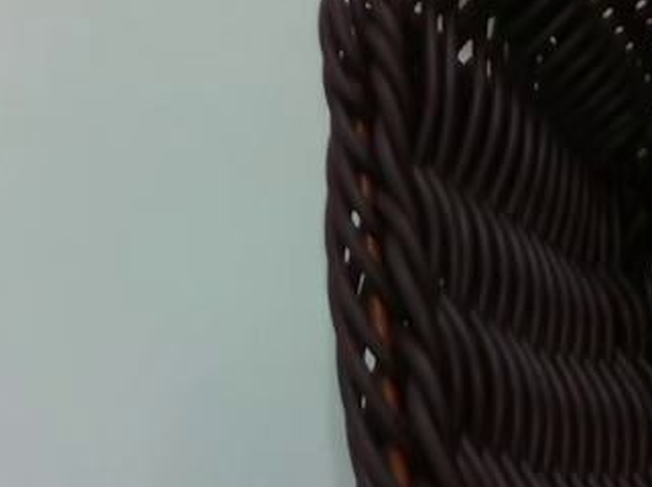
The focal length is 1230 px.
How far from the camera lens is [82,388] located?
1.100 ft

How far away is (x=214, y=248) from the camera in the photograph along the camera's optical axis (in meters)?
0.33

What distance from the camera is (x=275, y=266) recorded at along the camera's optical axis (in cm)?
32.5

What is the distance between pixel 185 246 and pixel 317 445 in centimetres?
7.0

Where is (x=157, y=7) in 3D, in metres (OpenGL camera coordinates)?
(-0.051, 0.072, -0.372)

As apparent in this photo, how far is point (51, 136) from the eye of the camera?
1.217 ft

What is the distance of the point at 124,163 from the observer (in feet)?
1.17

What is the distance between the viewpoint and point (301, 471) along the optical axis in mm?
302

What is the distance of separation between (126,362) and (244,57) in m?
0.09

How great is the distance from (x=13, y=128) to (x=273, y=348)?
4.79 inches

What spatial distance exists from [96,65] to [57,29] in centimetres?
2.3

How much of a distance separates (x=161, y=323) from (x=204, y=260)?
0.068ft

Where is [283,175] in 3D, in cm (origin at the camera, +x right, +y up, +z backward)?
(-1.1, 1.8, -33.3)

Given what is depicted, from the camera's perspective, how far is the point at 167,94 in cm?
35.9

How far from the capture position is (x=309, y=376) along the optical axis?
0.31 metres

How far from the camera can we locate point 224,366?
1.052 ft

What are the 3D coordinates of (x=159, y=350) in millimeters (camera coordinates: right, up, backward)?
(-45, -29, -330)

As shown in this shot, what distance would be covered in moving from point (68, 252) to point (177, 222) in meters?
0.04
